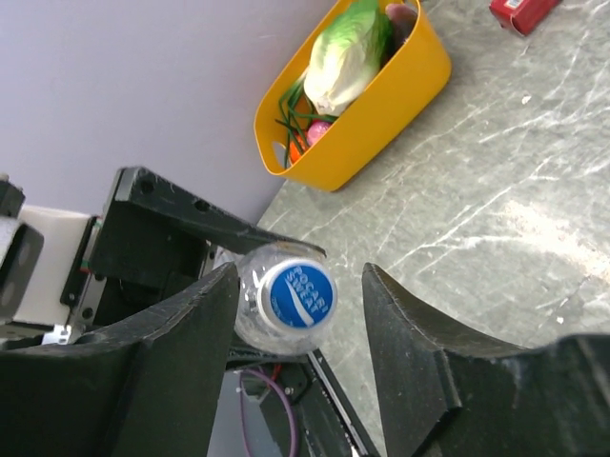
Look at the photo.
1. Pixel (241, 345) nearer to the lens than pixel (377, 322)? Answer yes or no.
no
2. Farther one, pixel (337, 78) or pixel (528, 364)?
pixel (337, 78)
3. I'd like the distance from the camera to pixel (323, 106).
0.481 m
4. How far off is pixel (445, 346) from whoever took this picture?
0.069 m
